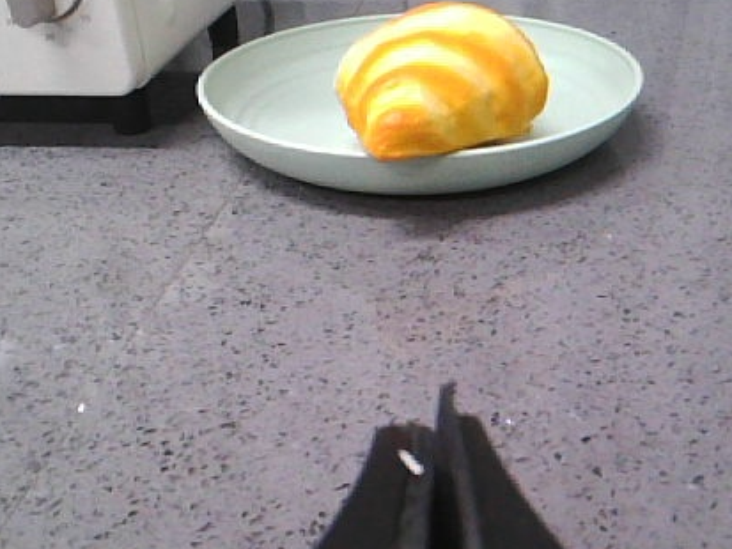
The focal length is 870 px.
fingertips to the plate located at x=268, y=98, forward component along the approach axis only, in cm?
about 32.3 cm
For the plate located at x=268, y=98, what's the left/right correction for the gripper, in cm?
7.6 cm left
